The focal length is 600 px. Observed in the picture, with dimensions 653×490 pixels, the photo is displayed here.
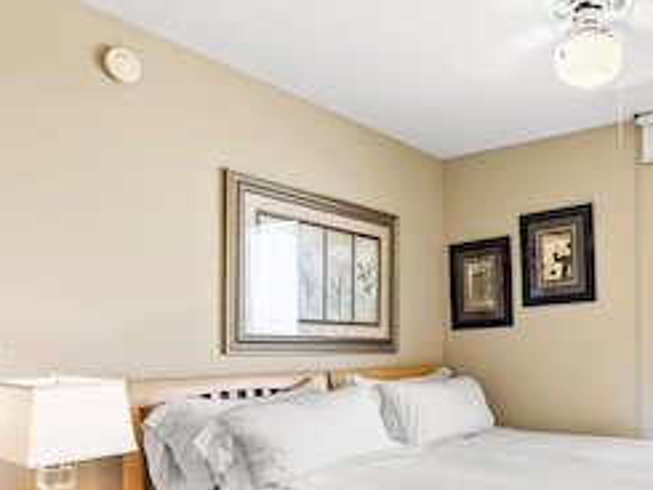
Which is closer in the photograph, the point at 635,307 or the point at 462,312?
the point at 635,307

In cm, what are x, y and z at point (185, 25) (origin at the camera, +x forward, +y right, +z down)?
(283, -47, -82)

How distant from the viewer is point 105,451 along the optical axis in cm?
197

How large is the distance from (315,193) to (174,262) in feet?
2.78

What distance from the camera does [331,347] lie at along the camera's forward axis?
3.31 meters

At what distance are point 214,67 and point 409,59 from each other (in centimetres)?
86

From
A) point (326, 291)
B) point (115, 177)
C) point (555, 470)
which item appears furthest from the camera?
point (326, 291)

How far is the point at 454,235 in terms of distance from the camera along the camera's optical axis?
399cm

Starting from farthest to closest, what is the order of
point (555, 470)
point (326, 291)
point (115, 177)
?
1. point (326, 291)
2. point (115, 177)
3. point (555, 470)

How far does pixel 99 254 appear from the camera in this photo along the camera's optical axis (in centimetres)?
266

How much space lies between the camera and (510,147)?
3.76m

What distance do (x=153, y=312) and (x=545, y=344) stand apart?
2073mm

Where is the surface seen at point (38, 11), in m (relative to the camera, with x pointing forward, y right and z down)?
(2.68, -0.90, -0.76)

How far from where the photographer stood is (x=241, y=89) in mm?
3165

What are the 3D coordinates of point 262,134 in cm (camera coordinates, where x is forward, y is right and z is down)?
(321, -23, -49)

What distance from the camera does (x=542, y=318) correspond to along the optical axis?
11.3ft

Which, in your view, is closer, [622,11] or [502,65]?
[622,11]

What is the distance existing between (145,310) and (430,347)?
179cm

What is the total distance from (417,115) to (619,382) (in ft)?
6.08

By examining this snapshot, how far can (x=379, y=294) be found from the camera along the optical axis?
3.57m

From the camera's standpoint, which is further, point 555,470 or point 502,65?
point 502,65

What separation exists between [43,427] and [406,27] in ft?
6.15

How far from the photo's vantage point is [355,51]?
2845mm
